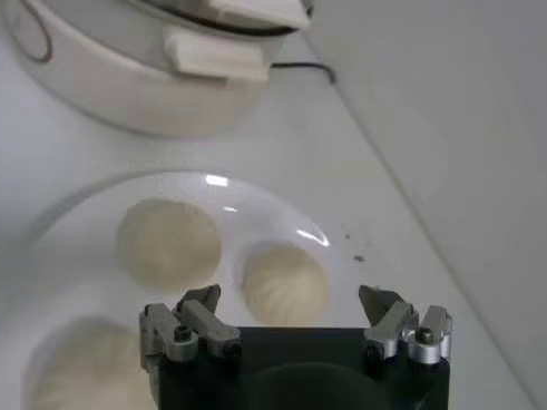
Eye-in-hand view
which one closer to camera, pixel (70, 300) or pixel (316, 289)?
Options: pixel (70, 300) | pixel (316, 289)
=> pixel (70, 300)
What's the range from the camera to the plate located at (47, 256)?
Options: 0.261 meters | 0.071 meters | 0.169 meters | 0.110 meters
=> 0.261 meters
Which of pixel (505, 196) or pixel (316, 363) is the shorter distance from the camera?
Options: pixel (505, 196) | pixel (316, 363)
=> pixel (316, 363)
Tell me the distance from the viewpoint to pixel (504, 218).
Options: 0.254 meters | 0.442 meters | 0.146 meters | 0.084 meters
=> 0.442 meters
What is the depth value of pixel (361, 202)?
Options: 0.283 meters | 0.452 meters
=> 0.452 meters
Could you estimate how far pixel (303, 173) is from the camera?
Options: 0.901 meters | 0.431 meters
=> 0.431 meters
